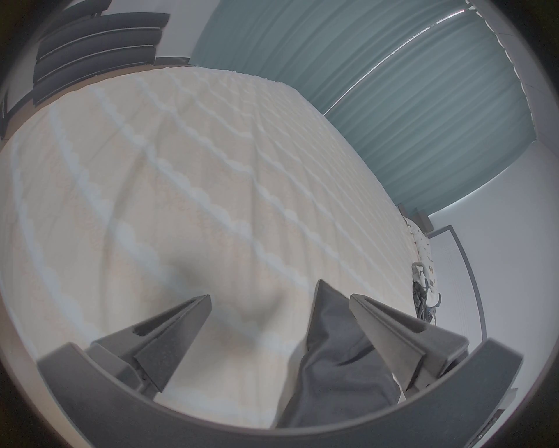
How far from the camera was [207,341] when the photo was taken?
0.301ft

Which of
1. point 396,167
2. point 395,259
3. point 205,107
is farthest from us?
point 396,167

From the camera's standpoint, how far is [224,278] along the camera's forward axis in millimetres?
123

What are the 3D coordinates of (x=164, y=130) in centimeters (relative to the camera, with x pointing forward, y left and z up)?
(14.1, 14.2, 11.5)

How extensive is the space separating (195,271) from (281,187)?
6.69 inches

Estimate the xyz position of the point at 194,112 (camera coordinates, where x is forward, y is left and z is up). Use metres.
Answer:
(0.184, 0.133, 0.175)

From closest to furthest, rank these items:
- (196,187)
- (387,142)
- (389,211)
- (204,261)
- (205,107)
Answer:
(204,261)
(196,187)
(205,107)
(389,211)
(387,142)

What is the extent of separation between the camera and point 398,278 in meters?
0.44

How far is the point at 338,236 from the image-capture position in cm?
27.9

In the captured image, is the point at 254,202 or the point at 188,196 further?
the point at 254,202

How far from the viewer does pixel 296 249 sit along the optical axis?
0.20 metres

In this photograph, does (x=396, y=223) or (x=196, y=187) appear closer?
(x=196, y=187)

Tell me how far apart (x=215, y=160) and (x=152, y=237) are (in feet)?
0.39

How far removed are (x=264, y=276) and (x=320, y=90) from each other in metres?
1.57

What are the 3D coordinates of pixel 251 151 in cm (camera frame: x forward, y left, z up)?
(22.5, 4.3, 11.5)

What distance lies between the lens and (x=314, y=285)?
0.619ft

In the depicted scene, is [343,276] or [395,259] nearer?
[343,276]

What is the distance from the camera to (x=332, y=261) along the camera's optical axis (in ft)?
0.77

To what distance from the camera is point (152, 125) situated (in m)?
0.13

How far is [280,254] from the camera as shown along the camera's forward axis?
0.580 feet

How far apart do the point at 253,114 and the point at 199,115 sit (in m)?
0.14

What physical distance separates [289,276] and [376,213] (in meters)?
0.56

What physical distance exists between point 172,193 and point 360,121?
158.6 cm
